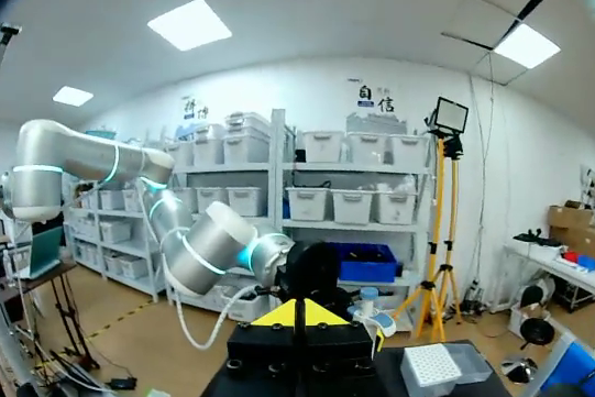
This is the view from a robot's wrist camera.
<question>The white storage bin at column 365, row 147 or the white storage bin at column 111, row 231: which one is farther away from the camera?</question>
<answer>the white storage bin at column 111, row 231</answer>
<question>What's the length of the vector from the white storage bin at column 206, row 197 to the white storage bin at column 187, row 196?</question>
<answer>~0.201 metres</answer>
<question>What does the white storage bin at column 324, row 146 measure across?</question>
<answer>~0.252 metres</answer>
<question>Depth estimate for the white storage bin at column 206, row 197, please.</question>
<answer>~1.881 metres</answer>
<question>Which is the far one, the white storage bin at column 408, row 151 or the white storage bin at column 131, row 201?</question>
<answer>the white storage bin at column 131, row 201</answer>
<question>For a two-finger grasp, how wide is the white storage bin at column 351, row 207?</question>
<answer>~0.241 metres</answer>
